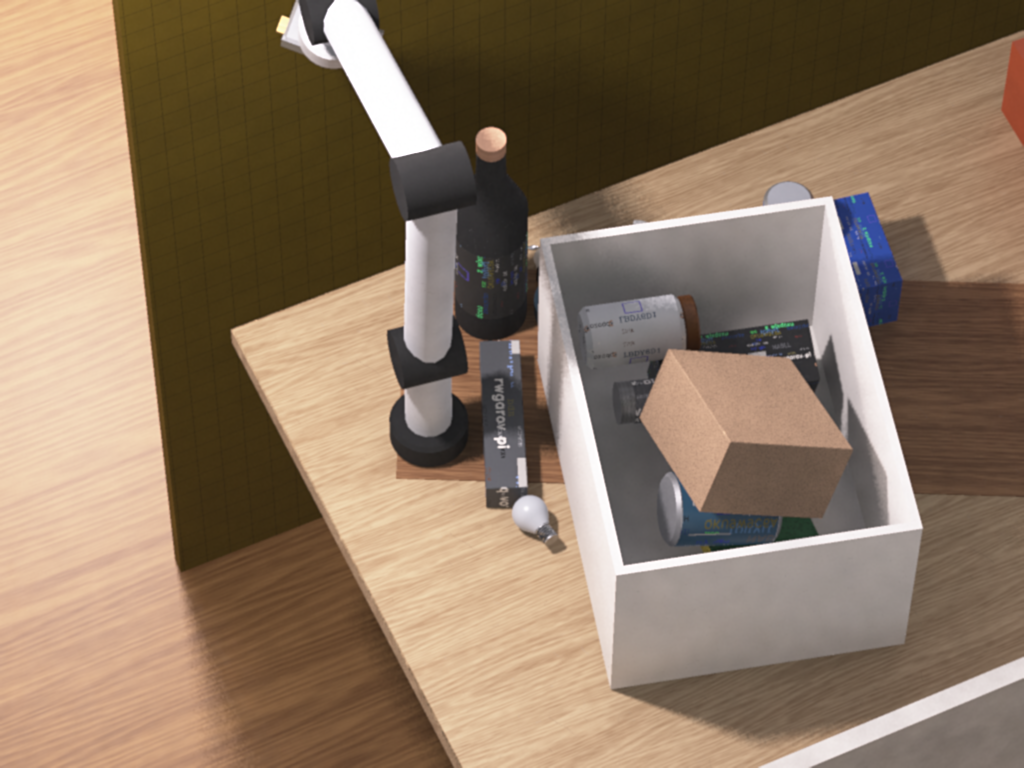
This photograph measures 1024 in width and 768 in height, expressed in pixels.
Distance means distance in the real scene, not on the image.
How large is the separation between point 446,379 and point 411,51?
0.51 metres

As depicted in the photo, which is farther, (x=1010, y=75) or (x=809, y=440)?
(x=1010, y=75)

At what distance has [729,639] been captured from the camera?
433.6 cm

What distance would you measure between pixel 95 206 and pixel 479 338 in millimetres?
1258

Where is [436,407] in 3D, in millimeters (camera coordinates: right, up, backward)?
(-77, -24, -4457)

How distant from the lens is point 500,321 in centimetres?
458.0

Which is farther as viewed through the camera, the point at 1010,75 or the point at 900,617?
the point at 1010,75

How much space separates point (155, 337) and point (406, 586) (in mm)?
686

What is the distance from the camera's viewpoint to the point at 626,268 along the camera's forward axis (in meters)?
4.47

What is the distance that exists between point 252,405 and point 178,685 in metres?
0.38

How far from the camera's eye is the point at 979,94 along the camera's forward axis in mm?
4793

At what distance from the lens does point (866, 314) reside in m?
4.60

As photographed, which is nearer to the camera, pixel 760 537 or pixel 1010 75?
pixel 760 537

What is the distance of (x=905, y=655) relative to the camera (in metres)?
4.40

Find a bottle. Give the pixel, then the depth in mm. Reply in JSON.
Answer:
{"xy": [492, 248], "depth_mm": 4469}

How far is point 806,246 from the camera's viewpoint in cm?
449.2

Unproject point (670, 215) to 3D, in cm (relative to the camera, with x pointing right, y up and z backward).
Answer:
(16.9, 18.0, -470.1)

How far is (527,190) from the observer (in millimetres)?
5104
